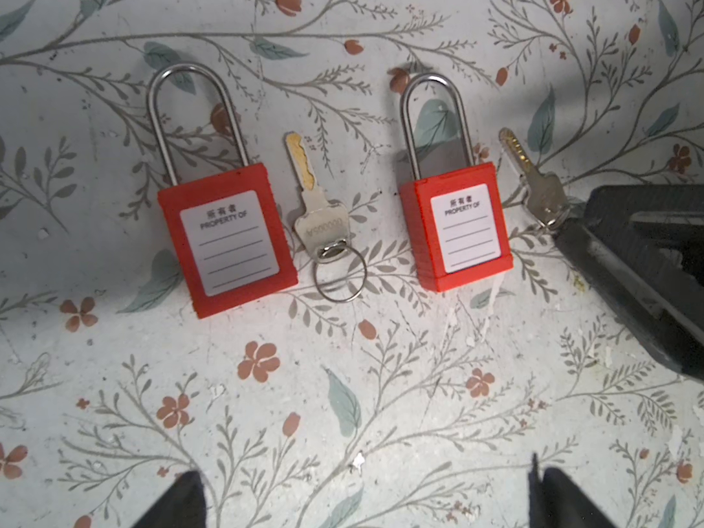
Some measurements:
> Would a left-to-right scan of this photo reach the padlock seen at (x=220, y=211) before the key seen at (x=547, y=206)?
Yes
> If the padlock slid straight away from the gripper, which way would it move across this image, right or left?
Left
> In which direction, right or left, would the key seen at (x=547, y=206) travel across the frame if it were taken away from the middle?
Right
